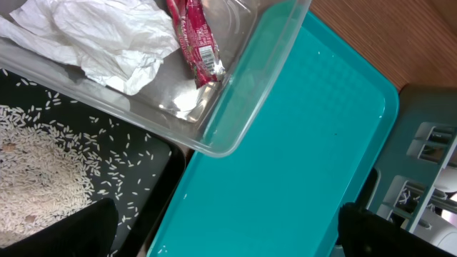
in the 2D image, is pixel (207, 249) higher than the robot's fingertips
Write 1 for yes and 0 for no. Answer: 0.
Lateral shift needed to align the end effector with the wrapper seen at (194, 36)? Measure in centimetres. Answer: 3.5 centimetres left, more or less.
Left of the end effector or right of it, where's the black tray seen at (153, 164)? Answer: Left, that's it.
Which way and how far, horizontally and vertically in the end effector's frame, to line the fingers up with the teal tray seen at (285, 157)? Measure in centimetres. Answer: The sideways and vertical offset from the gripper's axis to the teal tray seen at (285, 157) is 8.4 centimetres right and 11.9 centimetres down.
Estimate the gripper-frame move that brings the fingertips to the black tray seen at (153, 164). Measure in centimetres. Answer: Shift 9.0 centimetres left, 8.7 centimetres down and 15.9 centimetres forward.
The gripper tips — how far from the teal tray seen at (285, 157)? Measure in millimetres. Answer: I estimate 267 millimetres.
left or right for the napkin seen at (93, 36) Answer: Confirmed: left.
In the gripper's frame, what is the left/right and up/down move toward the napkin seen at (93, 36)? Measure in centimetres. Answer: Aligning the claw with the napkin seen at (93, 36) in the tool frame takes 11.5 centimetres left and 5.8 centimetres up.
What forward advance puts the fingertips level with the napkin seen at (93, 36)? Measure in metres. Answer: 0.137 metres in the pointing direction.
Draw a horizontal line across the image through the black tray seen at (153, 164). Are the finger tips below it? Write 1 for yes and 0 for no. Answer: 1.
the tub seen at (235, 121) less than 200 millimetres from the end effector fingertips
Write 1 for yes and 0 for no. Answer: 1
